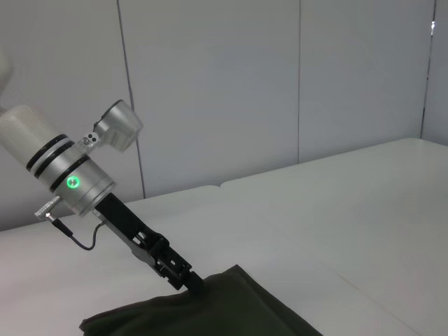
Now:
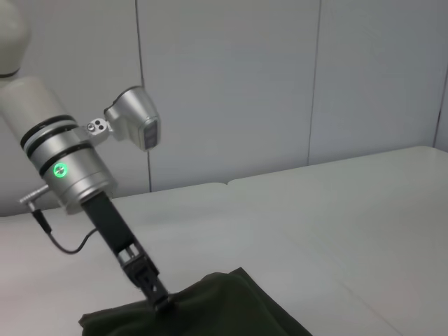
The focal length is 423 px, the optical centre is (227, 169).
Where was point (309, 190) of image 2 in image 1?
[300, 186]
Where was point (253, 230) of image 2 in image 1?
[247, 228]
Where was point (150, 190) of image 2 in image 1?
[144, 197]
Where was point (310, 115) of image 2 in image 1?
[297, 114]
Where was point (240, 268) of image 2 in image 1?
[236, 265]
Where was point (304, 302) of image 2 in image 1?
[299, 292]
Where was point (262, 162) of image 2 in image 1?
[253, 163]
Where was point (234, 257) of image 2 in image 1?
[230, 255]
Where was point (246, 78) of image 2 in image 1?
[231, 81]
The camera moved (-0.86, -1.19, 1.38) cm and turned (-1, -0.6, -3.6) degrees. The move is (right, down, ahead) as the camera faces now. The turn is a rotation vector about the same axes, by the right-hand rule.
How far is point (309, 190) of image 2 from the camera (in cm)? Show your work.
Match in image 1: (300, 186)
Lens distortion: small
Corrected for the turn = (300, 186) rotated by (1, 0.6, 3.6) degrees = (304, 183)
Parallax in y = 183 - 190 = -7 px, too small to triangulate
Depth ≈ 85.4 cm
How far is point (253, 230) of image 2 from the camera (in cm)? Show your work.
Match in image 1: (247, 228)
Lens distortion: small
Corrected for the turn = (247, 228) rotated by (1, 0.6, 3.6) degrees = (248, 222)
Parallax in y = 222 - 230 = -8 px, too small to triangulate
Depth ≈ 70.1 cm
